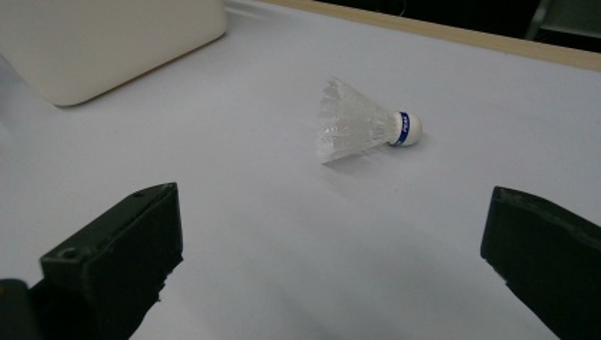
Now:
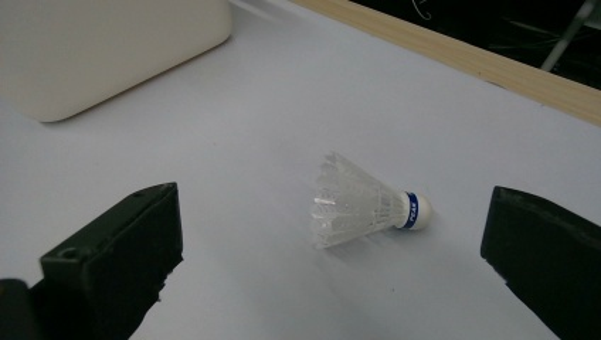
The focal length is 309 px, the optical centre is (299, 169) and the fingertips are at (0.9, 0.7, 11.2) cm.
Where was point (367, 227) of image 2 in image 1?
[365, 143]
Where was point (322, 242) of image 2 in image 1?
[325, 157]
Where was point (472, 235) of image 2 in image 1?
[464, 148]
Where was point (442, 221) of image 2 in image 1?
[434, 139]
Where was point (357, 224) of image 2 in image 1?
[356, 141]
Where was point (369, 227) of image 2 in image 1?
[366, 143]
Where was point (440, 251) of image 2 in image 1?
[433, 159]
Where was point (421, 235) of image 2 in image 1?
[415, 151]
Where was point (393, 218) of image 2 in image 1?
[387, 136]
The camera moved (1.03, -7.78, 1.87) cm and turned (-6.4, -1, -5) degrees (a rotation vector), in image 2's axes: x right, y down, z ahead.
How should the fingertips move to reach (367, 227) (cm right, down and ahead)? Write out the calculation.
Match in image 1: (365, 143)
Lens distortion: small
Corrected for the turn = (365, 143) rotated by (6.4, 1, 5) degrees = (375, 114)
Shift in y = 114 − 227 = -113 px
Pixels from centre = 114 − 169 = -55 px
Depth = (focal length × move down − pixels from centre × move ahead) / shift = (309 × (-7.78) − (-55) × 1.87) / (-113) = (-2404.02 − (-102.85)) / (-113) = -2301.17 / (-113) = 20.4 cm
Right of the camera = (x − centre x) × depth / focal length = (367 − 299) × 20.4 / 309 = 4.5 cm
Down from the camera = (y − centre y) × depth / focal length = (227 − 169) × 20.4 / 309 = 3.8 cm
Offset = (right, down, depth) − fingertips = (4.5, 3.8, 20.4) − (0.9, 0.7, 11.2) = (3.6, 3.1, 9.2) cm
Between the fingers? no
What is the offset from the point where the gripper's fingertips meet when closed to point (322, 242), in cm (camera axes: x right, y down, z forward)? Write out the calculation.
Match in image 1: (325, 157)
Lens distortion: small
Corrected for the turn = (325, 157) rotated by (6.4, 1, 5) degrees = (333, 125)
Shift in y = 125 − 242 = -117 px
Pixels from centre = 125 − 169 = -44 px
Depth = (focal length × move down − pixels from centre × move ahead) / shift = (309 × (-7.78) − (-44) × 1.87) / (-117) = (-2404.02 − (-82.28)) / (-117) = -2321.74 / (-117) = 19.8 cm
Right of the camera = (x − centre x) × depth / focal length = (322 − 299) × 19.8 / 309 = 1.5 cm
Down from the camera = (y − centre y) × depth / focal length = (242 − 169) × 19.8 / 309 = 4.7 cm
Offset = (right, down, depth) − fingertips = (1.5, 4.7, 19.8) − (0.9, 0.7, 11.2) = (0.6, 4.0, 8.6) cm
Between the fingers? no
